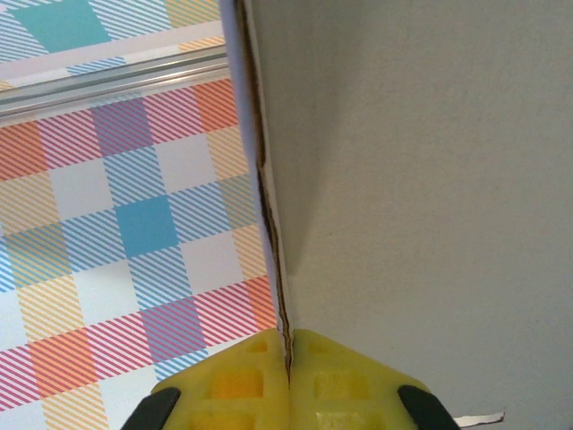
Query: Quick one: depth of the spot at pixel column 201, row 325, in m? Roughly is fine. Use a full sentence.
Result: The distance from the camera to the spot at pixel column 201, row 325 is 0.57 metres.
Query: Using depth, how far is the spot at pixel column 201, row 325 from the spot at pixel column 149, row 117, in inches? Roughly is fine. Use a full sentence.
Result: As the crow flies, the spot at pixel column 201, row 325 to the spot at pixel column 149, row 117 is 14 inches.
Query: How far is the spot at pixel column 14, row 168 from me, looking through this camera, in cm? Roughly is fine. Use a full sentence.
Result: Looking through the camera, the spot at pixel column 14, row 168 is about 57 centimetres away.
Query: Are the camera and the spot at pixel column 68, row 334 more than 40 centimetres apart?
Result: yes
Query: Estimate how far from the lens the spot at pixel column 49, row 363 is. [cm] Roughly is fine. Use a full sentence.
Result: In camera coordinates, the spot at pixel column 49, row 363 has a depth of 55 centimetres.
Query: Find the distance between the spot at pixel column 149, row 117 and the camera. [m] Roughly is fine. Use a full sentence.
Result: The estimated depth of the spot at pixel column 149, row 117 from the camera is 0.60 metres.
